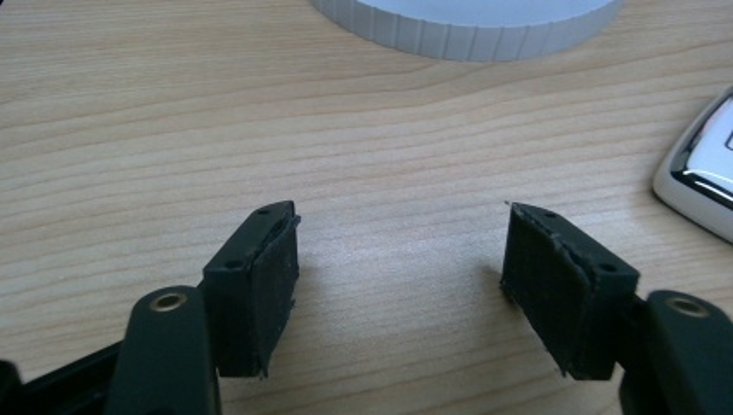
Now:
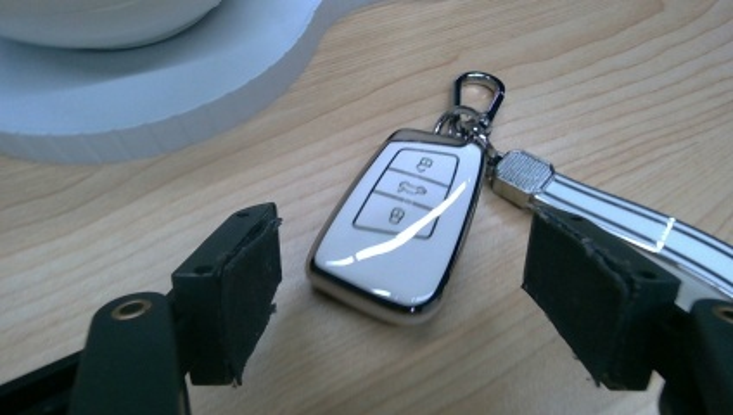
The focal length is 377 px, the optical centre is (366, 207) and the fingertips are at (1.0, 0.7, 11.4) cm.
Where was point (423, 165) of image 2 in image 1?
out of view
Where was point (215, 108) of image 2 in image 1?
[556, 28]
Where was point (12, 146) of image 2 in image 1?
[379, 27]
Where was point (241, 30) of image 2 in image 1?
out of view
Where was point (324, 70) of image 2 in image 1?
[634, 21]
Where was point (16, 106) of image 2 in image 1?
out of view
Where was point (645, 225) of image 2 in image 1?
out of view
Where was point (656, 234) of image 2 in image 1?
out of view
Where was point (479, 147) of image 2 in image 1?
out of view
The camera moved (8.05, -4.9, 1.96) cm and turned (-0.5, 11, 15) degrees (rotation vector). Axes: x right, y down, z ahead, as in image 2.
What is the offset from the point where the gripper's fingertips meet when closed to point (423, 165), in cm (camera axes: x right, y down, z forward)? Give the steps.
In image 1: out of view, so can't triangulate
Depth by eye ~ 12.2 cm
Right of the camera = (x - centre x) * depth / focal length = (423 - 366) * 12.2 / 377 = 1.8 cm
Down from the camera = (y - centre y) * depth / focal length = (165 - 207) * 12.2 / 377 = -1.4 cm
From the fingertips = (right, down, depth) - fingertips = (1.8, -1.4, 12.2) - (1.0, 0.7, 11.4) = (0.8, -2.1, 0.8) cm
If I closed now, would that point be between the fingertips? maybe
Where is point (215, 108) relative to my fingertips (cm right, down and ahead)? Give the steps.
In image 1: (556, 28)
Lens distortion: small
With the camera's turn undone = (556, 28) rotated by (0.5, -11, -15) degrees = (425, 3)
Parallax in x = 425 - 215 = 210 px
Pixels from centre = 425 - 366 = 59 px
Depth = (focal length * move right - pixels from centre * move ahead) / parallax = (377 * 8.05 - 59 * 1.96) / 210 = (3034.85 - 115.64) / 210 = 2919.21 / 210 = 13.9 cm
Right of the camera = (x - centre x) * depth / focal length = (215 - 366) * 13.9 / 377 = -5.6 cm
Down from the camera = (y - centre y) * depth / focal length = (108 - 207) * 13.9 / 377 = -3.7 cm
From the fingertips = (right, down, depth) - fingertips = (-5.6, -3.7, 13.9) - (1.0, 0.7, 11.4) = (-6.6, -4.4, 2.5) cm
If I closed now, would that point be between the fingertips? no
